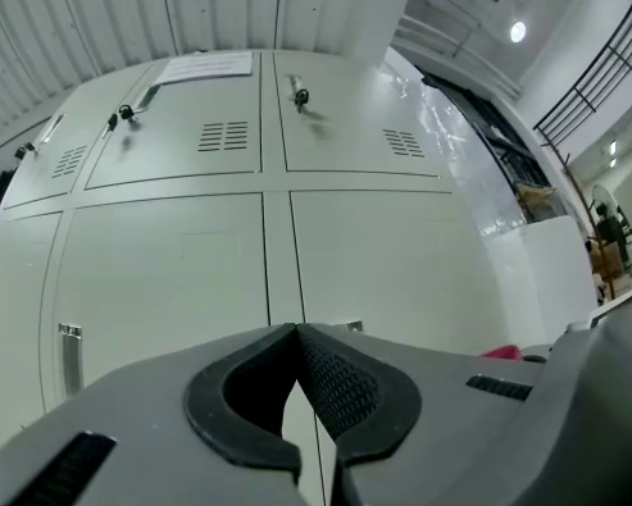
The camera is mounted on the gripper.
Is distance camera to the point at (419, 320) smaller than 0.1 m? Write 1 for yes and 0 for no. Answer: 0
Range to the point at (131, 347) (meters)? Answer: about 0.12 m
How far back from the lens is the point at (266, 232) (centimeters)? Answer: about 19 cm
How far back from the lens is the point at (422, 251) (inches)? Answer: about 9 in
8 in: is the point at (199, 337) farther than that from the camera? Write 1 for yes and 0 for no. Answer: 0
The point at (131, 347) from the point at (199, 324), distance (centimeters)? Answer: about 7 cm
